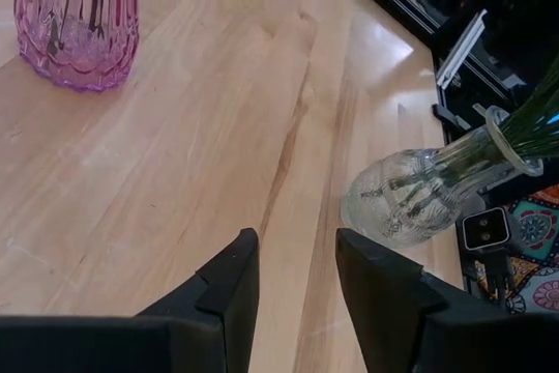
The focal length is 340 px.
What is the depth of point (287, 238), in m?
0.248
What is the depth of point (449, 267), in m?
0.339
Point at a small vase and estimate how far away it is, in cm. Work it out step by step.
Location: (410, 192)
Edge pixels: (418, 150), (457, 218)
Size in pixels = √((457 − 418)² + (218 − 150)²) = 78 px
Real size ≈ 5.7 cm
Distance = focal length × real size ÷ size in pixels = 340 × 5.7 ÷ 78 = 24.8 cm
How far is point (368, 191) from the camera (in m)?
0.255
